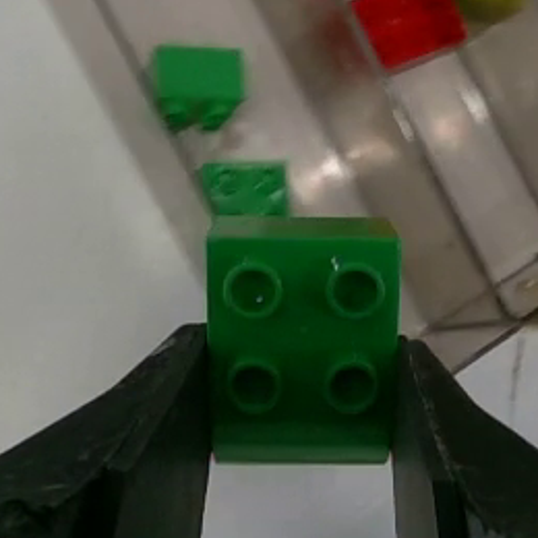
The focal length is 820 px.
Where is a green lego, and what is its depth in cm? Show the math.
Position in the image: (301, 290)
Endpoints: (304, 220), (304, 462)
Size in pixels = 462 − 220 = 242 px
Real size ≈ 4.0 cm
Depth = focal length × real size ÷ size in pixels = 820 × 4.0 ÷ 242 = 13.6 cm
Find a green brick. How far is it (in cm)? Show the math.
Position in the image: (241, 187)
Endpoints: (203, 189), (286, 189)
Size in pixels = 286 − 203 = 83 px
Real size ≈ 3.1 cm
Depth = focal length × real size ÷ size in pixels = 820 × 3.1 ÷ 83 = 30.6 cm
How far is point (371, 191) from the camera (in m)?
0.333
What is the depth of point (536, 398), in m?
0.363
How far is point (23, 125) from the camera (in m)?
0.296
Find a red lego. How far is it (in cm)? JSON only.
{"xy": [410, 21], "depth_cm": 33.9}
